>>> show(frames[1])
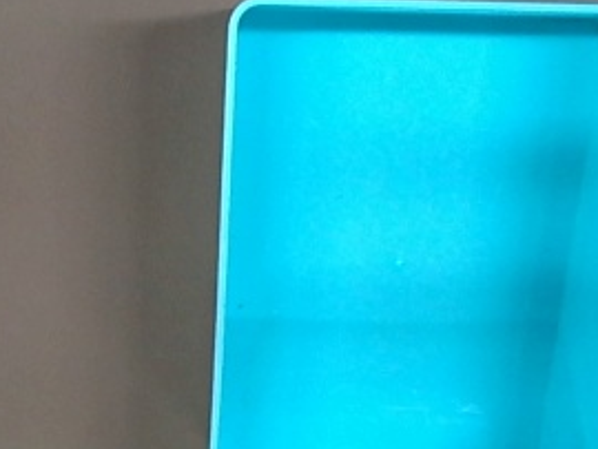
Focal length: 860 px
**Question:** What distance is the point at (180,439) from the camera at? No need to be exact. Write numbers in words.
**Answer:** Fifty-seven centimetres.

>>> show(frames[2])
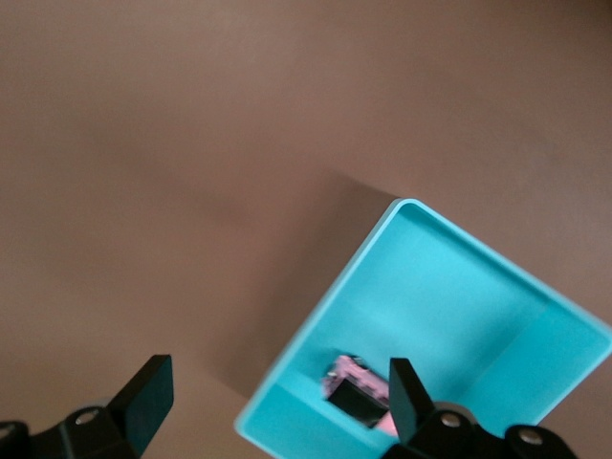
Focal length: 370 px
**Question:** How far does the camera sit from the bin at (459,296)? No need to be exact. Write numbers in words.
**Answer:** Forty-four centimetres.

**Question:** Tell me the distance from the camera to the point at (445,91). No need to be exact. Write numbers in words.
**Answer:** Forty centimetres.

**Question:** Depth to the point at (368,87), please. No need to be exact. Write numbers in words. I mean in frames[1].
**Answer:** Fifty-two centimetres.

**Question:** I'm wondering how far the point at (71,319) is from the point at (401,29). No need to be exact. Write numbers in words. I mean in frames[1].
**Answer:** Twenty-seven centimetres.

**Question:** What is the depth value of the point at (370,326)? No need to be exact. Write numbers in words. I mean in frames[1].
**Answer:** Fifty-six centimetres.

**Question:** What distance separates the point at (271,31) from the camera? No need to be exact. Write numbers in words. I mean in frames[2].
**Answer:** Forty-one centimetres.

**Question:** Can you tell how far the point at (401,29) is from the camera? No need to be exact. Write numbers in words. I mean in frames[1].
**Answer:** Fifty-one centimetres.

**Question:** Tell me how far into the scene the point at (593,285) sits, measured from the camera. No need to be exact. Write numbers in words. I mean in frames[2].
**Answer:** Forty-two centimetres.

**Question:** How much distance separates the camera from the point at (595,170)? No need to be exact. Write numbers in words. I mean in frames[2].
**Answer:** Forty centimetres.

